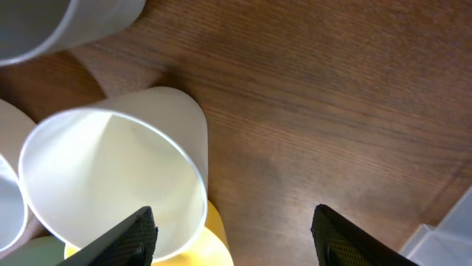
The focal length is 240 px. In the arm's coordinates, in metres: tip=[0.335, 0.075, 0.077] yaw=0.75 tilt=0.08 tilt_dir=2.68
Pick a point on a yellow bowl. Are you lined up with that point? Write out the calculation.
Yellow bowl: pixel (209, 251)
Spot straight below the gripper: (238, 135)
Offset right in the image ≈ -0.023 m
Offset up in the image ≈ -0.100 m
Image right, in the arm's axes = (cos(yaw), sin(yaw)) = (cos(0.75), sin(0.75)) = (0.732, 0.682)
Image up, in the arm's axes = (-sin(yaw), cos(yaw)) = (-0.682, 0.732)
Move = offset right · image right + offset up · image up = -0.023 · (0.732, 0.682) + (-0.100) · (-0.682, 0.732) = (0.051, -0.089) m
Target = tip + move = (0.335, 0.075) + (0.051, -0.089) = (0.386, -0.014) m
Distance to move = √(0.051² + (-0.089)²) = 0.103 m
Lined up (within 0.02 m)? 0.103 ≥ 0.02, so no
